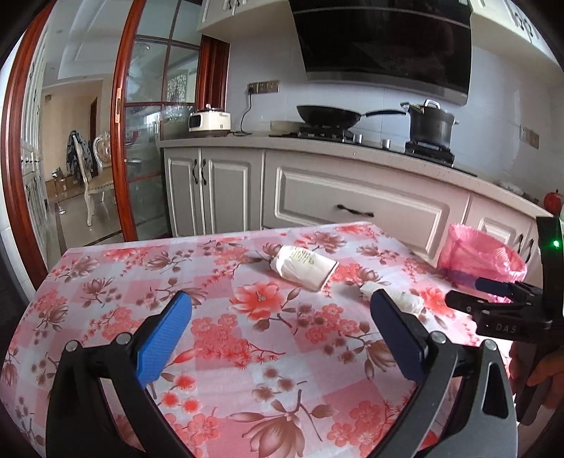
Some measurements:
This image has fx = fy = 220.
How much greater is the camera distance to the spot at column 195, row 73 than to the spot at column 385, row 282? I need it in inches. A rough figure will do. Around 37 inches deeper.
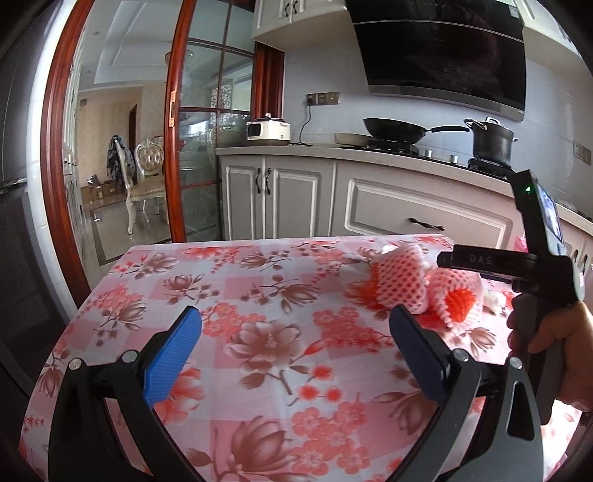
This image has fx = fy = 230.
How much greater is the camera distance to the spot at column 246, row 206 than to the spot at column 415, row 251? I need it in inches. A rough figure will do. Around 38 inches deeper.
